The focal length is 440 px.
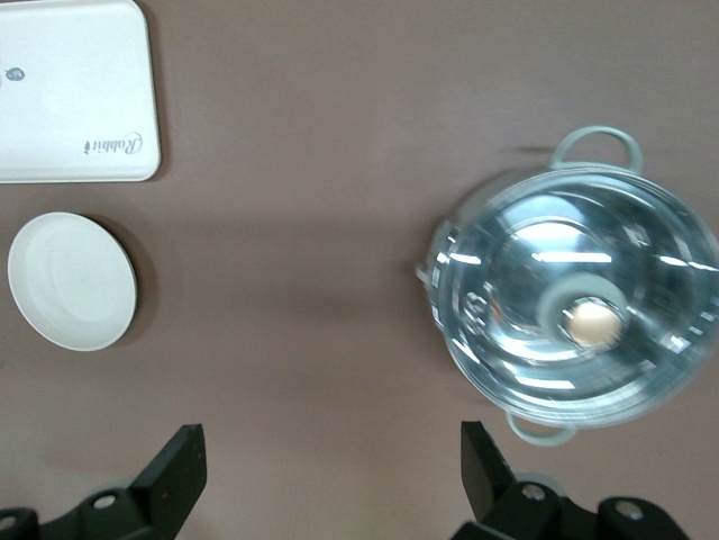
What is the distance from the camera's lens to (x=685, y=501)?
1.778ft

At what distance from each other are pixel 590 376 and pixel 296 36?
49.8cm

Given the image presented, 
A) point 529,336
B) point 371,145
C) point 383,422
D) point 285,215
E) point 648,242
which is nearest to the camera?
point 648,242

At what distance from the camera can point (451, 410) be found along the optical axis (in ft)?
1.870

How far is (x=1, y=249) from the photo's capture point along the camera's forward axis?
637mm

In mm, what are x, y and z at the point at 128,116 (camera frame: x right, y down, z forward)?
(-300, -199, 554)

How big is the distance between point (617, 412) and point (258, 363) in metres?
0.432

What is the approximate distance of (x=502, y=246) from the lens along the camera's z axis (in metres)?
0.465

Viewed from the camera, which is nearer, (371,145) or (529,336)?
(529,336)

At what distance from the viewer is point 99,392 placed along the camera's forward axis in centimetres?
66.2

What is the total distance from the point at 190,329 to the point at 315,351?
0.599ft

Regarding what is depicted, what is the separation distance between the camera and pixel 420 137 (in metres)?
0.504

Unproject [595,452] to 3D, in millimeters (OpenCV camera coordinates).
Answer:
(298, 230, 549)

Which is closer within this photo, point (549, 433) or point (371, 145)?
point (371, 145)

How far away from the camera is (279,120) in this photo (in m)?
0.528

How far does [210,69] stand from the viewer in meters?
0.528

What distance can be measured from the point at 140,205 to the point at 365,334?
13.72 inches

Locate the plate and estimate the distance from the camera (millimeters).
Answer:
[74,281], 625 millimeters
